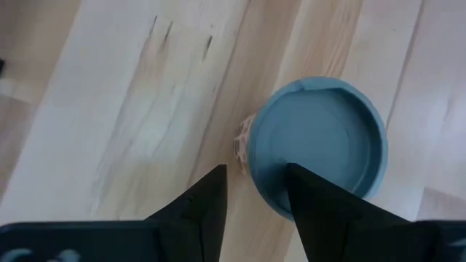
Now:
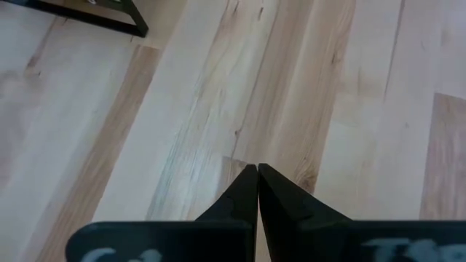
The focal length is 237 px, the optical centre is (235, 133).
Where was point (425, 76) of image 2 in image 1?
[419, 163]
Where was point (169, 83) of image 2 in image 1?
[52, 167]
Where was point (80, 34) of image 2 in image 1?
out of view
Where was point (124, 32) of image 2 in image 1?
out of view
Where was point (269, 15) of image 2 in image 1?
[222, 52]
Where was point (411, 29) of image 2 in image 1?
[414, 92]
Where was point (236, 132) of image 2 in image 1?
hidden
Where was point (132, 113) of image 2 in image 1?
out of view
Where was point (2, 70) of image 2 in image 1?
out of view
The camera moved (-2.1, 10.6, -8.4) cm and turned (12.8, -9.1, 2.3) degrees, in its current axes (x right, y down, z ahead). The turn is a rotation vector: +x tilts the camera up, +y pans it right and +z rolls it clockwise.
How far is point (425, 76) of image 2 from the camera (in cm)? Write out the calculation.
Match in image 1: (419, 163)
Lens distortion: small
Without the rotation = (419, 163) rotated by (-12.8, 9.1, -2.3) degrees = (505, 219)
Disparity in y = 219 - 76 = 143 px
Pixels from centre = 219 - 133 = 86 px
Depth = (focal length * move down - pixels from centre * move ahead) / disparity = (237 * 10.6 - 86 * (-8.4)) / 143 = (2512.2 - (-722.4)) / 143 = 3234.6 / 143 = 22.6 cm
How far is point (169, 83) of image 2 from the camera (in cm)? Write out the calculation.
Match in image 1: (52, 167)
Lens distortion: small
Without the rotation = (52, 167) rotated by (-12.8, 9.1, -2.3) degrees = (100, 224)
Disparity in y = 224 - 83 = 141 px
Pixels from centre = 224 - 133 = 91 px
Depth = (focal length * move down - pixels from centre * move ahead) / disparity = (237 * 10.6 - 91 * (-8.4)) / 141 = (2512.2 - (-764.4)) / 141 = 3276.6 / 141 = 23.2 cm
